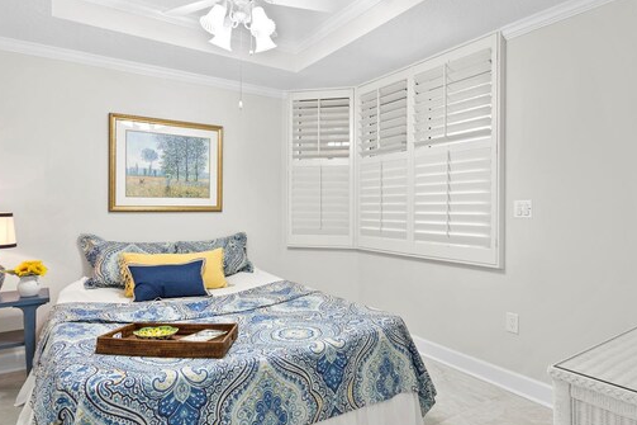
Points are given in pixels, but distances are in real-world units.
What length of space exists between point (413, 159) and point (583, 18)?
4.85 feet

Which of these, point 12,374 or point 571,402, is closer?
point 571,402

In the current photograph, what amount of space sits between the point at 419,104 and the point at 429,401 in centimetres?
222

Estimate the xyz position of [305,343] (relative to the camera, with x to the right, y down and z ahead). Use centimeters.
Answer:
(-5, 57, 193)

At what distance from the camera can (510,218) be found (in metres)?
2.83

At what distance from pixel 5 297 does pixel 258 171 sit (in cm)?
219

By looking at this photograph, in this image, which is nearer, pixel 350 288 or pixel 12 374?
pixel 12 374

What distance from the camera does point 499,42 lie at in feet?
9.29

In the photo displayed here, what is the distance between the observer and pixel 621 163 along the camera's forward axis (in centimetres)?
227

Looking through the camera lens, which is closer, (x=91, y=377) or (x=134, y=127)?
(x=91, y=377)

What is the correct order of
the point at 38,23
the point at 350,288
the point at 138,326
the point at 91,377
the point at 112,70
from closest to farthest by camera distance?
the point at 91,377
the point at 138,326
the point at 38,23
the point at 112,70
the point at 350,288

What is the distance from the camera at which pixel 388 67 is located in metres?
3.61

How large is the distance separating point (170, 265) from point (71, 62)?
5.83 feet

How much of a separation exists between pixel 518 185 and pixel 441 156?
0.65 meters

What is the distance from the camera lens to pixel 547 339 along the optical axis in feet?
8.63

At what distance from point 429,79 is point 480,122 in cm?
62

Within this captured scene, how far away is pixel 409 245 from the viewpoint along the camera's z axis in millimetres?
3563

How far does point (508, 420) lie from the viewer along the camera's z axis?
2441mm

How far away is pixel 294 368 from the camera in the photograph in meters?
1.81

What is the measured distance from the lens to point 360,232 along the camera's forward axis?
413cm

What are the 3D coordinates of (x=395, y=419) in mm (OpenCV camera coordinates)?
(373, 993, 2106)

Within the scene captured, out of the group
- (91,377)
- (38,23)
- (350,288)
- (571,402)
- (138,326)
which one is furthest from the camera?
(350,288)

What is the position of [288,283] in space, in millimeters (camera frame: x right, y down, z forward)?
(-217, 510, 3157)
